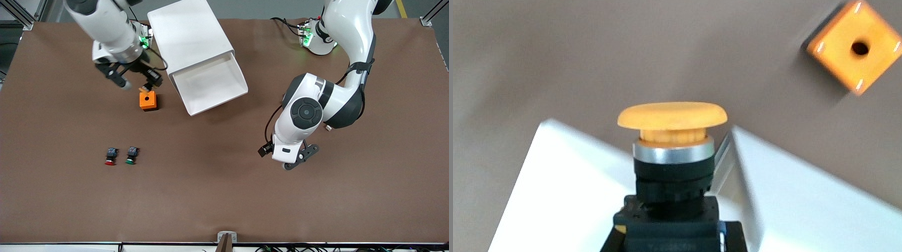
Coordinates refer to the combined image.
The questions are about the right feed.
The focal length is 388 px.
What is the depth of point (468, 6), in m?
0.489
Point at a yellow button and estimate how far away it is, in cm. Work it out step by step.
Position in the image: (672, 121)
Opposite edges: (622, 126), (724, 122)
Size in the image = sqrt((724 - 622)^2 + (126 - 122)^2) = 102 px
Real size ≈ 3.7 cm
Depth = focal length * real size / size in the image = 388 * 3.7 / 102 = 14.1 cm
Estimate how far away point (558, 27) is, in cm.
49.3
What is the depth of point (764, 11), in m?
0.483
